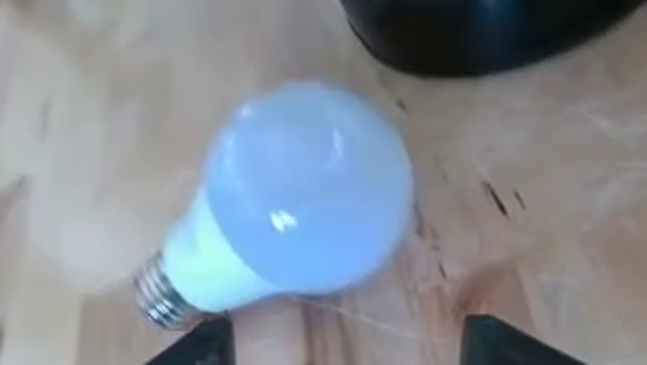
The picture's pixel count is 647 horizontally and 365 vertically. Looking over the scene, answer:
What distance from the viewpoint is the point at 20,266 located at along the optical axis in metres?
0.301

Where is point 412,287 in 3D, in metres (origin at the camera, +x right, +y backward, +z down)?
(0.024, -0.188, 0.029)

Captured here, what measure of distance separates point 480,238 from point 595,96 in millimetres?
52

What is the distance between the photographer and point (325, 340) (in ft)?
0.631

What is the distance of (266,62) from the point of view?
0.296 metres

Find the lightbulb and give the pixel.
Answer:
(291, 219)

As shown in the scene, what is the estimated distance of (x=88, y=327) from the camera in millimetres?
250

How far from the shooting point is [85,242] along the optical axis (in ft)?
0.932

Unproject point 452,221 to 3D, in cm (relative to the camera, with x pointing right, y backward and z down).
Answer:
(3.6, -19.5, 1.1)

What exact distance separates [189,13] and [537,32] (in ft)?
0.666

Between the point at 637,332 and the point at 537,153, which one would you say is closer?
the point at 637,332

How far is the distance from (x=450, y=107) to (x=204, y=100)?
0.122 metres

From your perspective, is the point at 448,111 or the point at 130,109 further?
the point at 130,109

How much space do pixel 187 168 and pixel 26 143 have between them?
5.60 inches

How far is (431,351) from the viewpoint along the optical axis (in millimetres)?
174

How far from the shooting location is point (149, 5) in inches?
15.53

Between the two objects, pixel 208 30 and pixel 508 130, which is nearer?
pixel 508 130

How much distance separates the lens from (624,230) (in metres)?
0.168
